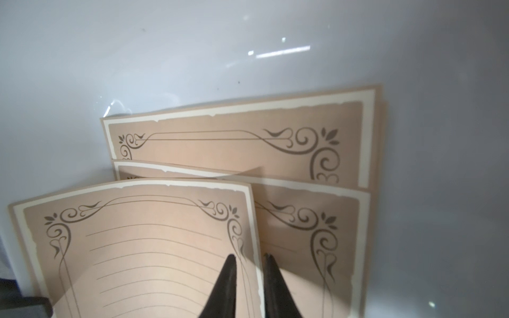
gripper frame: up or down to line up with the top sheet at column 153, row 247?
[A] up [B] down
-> B
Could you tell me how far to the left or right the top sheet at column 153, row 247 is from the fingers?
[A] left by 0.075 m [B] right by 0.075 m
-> A
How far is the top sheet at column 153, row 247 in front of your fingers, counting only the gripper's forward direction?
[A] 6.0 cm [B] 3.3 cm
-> B
